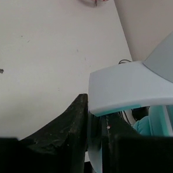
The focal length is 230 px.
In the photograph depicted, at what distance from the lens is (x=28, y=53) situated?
58.1cm

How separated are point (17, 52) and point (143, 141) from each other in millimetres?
561

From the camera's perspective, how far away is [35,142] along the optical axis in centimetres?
7.9

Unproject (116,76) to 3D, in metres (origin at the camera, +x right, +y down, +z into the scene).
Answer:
(0.015, -0.005, 0.117)

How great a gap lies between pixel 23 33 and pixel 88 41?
0.773ft

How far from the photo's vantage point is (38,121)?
56.7 cm

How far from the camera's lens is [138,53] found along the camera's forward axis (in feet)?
2.97

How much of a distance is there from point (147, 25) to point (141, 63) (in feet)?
2.62

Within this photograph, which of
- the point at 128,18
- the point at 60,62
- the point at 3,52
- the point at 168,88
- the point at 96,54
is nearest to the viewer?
the point at 168,88

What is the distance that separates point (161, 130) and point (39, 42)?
525mm

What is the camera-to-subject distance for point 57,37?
660 millimetres

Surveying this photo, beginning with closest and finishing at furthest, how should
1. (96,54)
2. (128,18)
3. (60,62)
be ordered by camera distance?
(60,62)
(96,54)
(128,18)

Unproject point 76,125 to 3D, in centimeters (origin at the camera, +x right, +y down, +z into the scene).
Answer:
(-0.4, 1.6, 9.8)

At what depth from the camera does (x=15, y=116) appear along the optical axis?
0.53 metres

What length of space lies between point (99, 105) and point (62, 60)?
55.6cm

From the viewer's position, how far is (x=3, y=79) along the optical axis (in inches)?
20.59

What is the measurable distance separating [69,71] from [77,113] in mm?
557

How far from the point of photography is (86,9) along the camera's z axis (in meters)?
0.78

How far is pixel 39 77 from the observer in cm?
59.1

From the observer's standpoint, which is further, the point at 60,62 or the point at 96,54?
the point at 96,54

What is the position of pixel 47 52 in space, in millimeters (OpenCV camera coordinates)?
(-104, -93, 624)

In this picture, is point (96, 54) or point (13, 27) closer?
point (13, 27)

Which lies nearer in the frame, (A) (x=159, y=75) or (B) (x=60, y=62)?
(A) (x=159, y=75)
